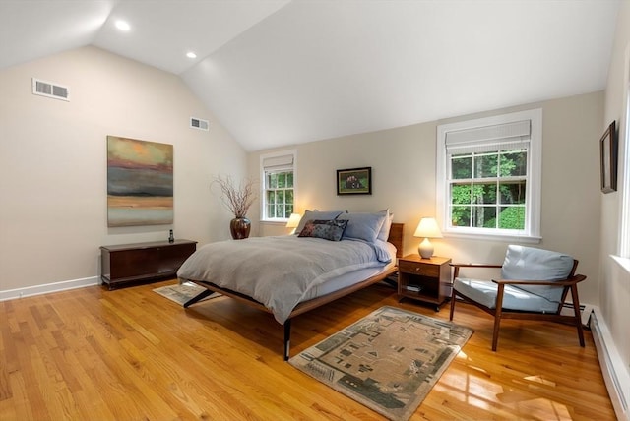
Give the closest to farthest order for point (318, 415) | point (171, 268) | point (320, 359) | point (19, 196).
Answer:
point (318, 415) → point (320, 359) → point (19, 196) → point (171, 268)

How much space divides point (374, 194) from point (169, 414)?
11.7ft

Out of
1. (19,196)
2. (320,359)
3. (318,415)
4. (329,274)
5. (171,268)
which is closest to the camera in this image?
(318,415)

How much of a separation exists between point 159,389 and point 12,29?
3.44 m

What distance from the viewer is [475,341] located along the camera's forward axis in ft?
8.26

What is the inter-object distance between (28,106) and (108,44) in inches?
52.5

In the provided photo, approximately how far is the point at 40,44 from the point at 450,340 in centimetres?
529

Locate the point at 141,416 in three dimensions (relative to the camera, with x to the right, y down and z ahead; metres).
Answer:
(-0.98, 1.16, 1.63)

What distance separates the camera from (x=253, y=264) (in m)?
2.60

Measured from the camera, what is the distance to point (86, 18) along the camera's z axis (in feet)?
10.4

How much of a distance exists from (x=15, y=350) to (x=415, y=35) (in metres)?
4.53

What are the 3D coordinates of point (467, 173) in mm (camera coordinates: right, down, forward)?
(1929, -468, 3672)

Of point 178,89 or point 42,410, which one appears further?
point 178,89

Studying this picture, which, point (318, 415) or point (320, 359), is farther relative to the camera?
point (320, 359)

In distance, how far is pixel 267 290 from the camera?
91.6 inches

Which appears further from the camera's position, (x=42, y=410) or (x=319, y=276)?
(x=319, y=276)

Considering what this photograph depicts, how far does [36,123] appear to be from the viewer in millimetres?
3693

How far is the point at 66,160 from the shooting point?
392 centimetres

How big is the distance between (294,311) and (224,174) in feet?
13.7

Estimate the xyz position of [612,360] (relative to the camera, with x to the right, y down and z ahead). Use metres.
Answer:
(1.92, 0.97, 1.87)

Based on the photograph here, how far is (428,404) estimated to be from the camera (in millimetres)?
1738

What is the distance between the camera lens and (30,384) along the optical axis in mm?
1919

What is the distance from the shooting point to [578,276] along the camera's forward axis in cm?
242
